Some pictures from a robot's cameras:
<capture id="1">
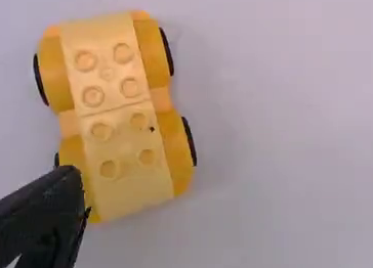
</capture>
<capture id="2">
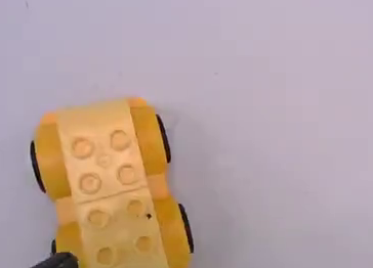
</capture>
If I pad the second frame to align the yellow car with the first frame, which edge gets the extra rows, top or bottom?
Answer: bottom
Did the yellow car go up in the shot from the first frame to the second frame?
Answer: no
